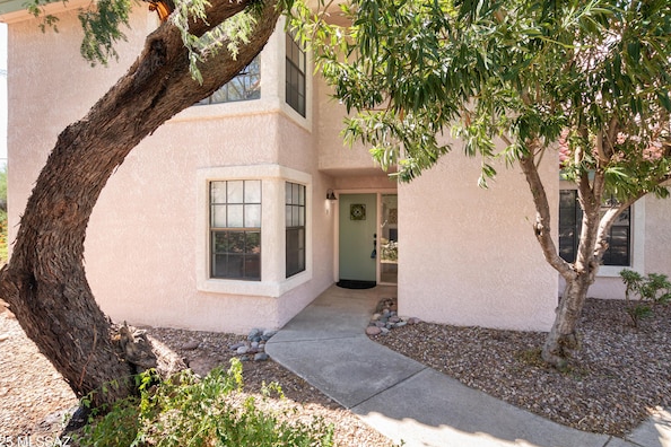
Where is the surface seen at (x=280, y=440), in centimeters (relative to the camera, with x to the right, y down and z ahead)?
(-37, 148, 226)

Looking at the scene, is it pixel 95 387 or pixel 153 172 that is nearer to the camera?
pixel 95 387

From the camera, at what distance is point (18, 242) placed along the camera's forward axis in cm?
285

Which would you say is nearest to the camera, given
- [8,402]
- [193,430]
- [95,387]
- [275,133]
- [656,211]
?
[193,430]

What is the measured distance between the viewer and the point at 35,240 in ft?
9.27

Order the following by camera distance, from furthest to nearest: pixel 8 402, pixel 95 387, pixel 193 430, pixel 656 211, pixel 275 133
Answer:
pixel 656 211, pixel 275 133, pixel 8 402, pixel 95 387, pixel 193 430

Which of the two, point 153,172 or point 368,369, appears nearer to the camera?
point 368,369

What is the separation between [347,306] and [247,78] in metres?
4.93

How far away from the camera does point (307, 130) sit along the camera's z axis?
22.7 feet

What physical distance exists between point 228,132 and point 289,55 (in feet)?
6.58

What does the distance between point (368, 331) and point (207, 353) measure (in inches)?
104

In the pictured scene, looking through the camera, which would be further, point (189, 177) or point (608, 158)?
point (189, 177)

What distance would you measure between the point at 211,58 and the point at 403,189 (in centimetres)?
434

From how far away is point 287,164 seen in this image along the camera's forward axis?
20.0ft

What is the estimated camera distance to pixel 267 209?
5741 millimetres

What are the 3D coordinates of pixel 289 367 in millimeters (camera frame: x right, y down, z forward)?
(-626, 1962, 4511)

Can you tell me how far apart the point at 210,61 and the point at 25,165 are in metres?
7.18

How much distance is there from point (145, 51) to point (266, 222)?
3.39 metres

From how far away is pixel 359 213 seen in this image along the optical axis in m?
9.19

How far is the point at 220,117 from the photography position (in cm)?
599

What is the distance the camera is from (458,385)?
4101mm

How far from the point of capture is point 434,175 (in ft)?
20.4

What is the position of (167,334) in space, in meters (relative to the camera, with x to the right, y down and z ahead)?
(-3.00, 1.99, 5.90)
